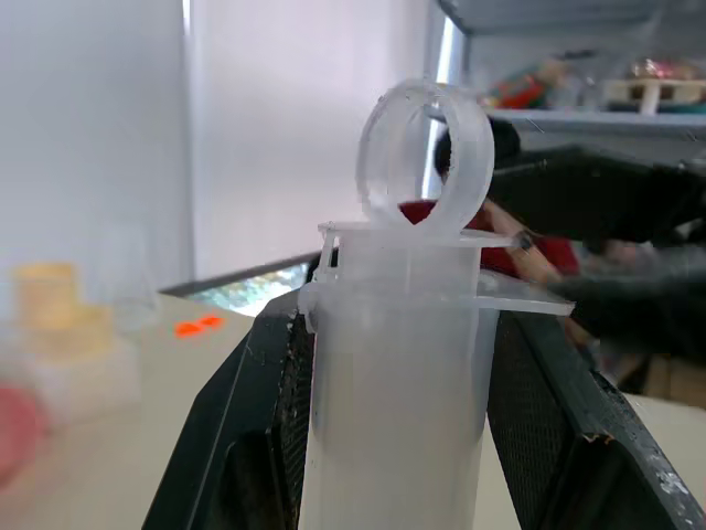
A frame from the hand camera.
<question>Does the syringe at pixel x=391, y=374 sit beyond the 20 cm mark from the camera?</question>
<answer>No.</answer>
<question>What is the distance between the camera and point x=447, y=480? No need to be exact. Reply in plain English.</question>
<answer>The z-distance from the camera to point x=447, y=480 is 9 cm.</answer>
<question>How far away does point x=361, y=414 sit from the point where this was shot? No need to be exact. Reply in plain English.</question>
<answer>The z-distance from the camera to point x=361, y=414 is 9 cm.</answer>
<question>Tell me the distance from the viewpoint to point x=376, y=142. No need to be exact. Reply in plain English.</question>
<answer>The z-distance from the camera to point x=376, y=142 is 9 cm.</answer>
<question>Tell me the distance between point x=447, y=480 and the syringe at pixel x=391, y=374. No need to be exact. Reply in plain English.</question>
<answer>Straight-line distance, point x=447, y=480 to the syringe at pixel x=391, y=374: 3 cm.</answer>
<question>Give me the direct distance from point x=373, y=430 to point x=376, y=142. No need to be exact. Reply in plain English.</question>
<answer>The segment joining point x=373, y=430 and point x=376, y=142 has a length of 6 cm.</answer>
